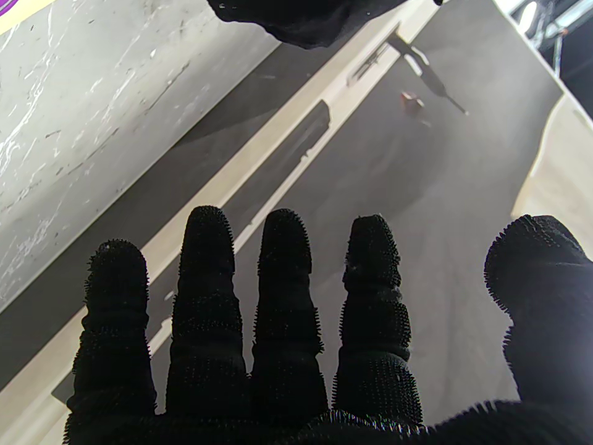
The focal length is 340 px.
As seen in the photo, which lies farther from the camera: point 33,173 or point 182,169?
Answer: point 182,169
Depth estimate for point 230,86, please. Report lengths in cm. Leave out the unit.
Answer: 53.8
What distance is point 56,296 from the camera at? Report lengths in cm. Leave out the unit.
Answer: 37.8
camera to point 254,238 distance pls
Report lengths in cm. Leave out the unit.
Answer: 51.0
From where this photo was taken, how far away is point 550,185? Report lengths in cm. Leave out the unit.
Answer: 88.3
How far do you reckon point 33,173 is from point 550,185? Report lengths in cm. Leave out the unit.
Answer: 106.0
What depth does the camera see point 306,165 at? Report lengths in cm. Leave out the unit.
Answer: 58.7
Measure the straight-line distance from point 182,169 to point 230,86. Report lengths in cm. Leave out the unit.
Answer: 16.1
